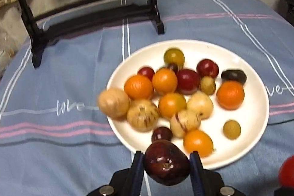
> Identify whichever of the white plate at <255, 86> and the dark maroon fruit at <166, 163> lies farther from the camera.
The white plate.
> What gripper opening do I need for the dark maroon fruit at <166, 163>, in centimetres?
3.0 cm.
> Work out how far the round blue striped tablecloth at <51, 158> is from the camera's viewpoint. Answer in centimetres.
23.7 cm.
